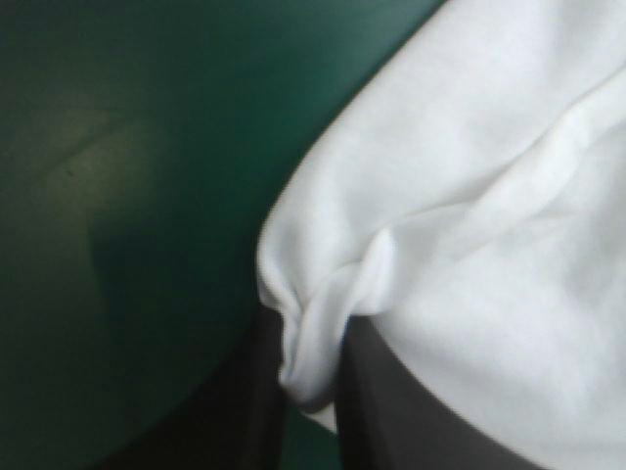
(1) At what distance from the camera does point (207,252) appear? Reply in plain English.
Solution: The depth is 4.5 in.
(2) distance camera point (336,260)
Reply in plain English.
Solution: Close to 4.3 in.
(3) Please report the distance between the lens and point (247,344). Reply in plain English.
Solution: It's roughly 3.7 in from the lens.
(4) Can you tell how far point (460,117) is from the camera? Reply in plain English.
Solution: Approximately 4.1 in.
(5) the depth at point (514,69)? Reply in plain English.
Solution: Point (514,69) sits about 4.0 in away.
(6) In this picture, how far from the camera is point (19,348)? Reply in plain English.
Solution: It's 4.8 in away.
(7) What's the camera's distance to point (384,55)? Reply in plain English.
Solution: Close to 3.9 in.
